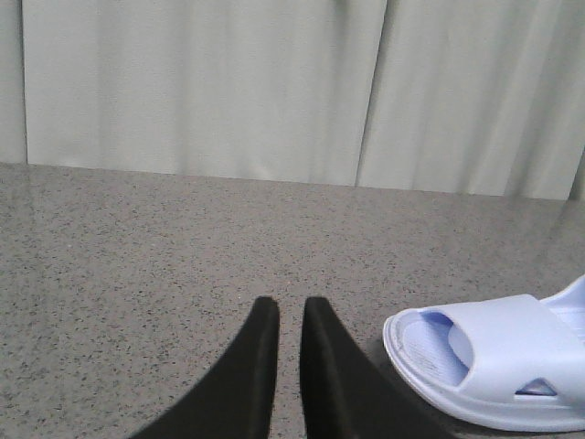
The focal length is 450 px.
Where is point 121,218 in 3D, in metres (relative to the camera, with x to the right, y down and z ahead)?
(-0.179, 0.018, 0.470)

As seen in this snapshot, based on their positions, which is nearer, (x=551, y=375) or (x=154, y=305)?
(x=551, y=375)

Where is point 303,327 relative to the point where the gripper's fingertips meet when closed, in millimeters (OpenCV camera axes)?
(3, -3, -10)

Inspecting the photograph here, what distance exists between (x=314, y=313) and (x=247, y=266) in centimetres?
32.8

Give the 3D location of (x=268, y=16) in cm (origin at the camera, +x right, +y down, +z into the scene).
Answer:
(-3.0, -21.9, 53.7)

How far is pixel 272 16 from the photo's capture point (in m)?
0.539

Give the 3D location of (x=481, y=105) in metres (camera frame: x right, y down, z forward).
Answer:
(0.276, -0.140, 0.667)

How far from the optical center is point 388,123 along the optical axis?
630 mm

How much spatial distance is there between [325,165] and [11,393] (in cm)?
46.5

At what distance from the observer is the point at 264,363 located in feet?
0.266

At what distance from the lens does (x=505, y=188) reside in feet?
2.392

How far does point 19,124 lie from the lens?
52.5cm

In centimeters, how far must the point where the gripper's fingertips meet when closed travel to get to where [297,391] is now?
20.3

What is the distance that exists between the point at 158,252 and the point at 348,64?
0.343 meters

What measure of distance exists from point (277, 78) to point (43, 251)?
1.092 ft

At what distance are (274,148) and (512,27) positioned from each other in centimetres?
36.4

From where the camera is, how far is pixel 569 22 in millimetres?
643

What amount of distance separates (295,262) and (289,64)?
26.6 centimetres

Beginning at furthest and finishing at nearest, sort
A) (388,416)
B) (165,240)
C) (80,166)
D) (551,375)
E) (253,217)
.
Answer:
(80,166), (253,217), (165,240), (551,375), (388,416)

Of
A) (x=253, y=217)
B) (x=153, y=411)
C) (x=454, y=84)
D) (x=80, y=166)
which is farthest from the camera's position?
(x=454, y=84)

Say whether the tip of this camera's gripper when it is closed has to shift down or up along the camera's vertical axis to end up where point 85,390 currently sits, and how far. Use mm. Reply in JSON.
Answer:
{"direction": "down", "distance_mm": 81}

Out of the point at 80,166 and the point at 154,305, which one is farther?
the point at 80,166

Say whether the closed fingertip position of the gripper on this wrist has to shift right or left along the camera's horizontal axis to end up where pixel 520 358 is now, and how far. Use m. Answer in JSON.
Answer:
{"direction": "right", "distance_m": 0.150}

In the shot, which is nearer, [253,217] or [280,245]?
[280,245]

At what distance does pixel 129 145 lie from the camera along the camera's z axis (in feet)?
1.870

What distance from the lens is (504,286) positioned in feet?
1.517

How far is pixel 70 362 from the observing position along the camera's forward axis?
0.292m
